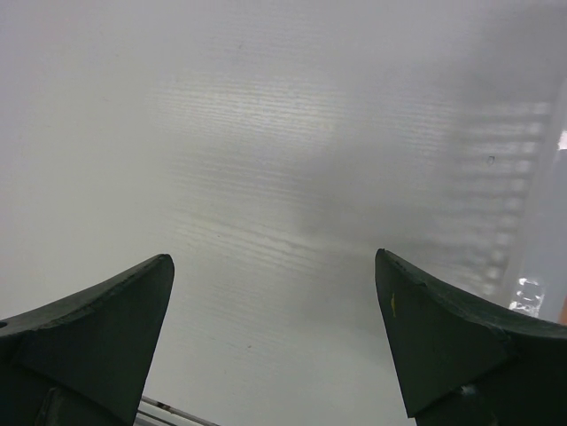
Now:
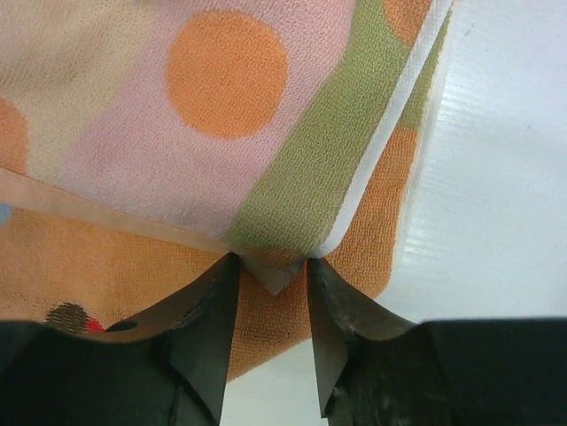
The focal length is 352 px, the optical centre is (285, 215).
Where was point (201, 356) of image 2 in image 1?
on the gripper
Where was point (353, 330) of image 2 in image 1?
on the gripper
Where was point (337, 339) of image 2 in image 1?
on the gripper
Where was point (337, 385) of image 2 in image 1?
on the gripper
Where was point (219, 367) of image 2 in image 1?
on the gripper
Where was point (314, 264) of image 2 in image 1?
on the gripper
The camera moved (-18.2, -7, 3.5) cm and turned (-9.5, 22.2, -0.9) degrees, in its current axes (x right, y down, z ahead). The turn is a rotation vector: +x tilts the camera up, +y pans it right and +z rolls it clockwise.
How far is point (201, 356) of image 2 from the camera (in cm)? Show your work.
In image 1: it moves with the camera, so can't triangulate
Depth by eye ≈ 8.5 cm
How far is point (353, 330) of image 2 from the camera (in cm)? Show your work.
In image 1: it moves with the camera, so can't triangulate
Depth by eye ≈ 7.0 cm
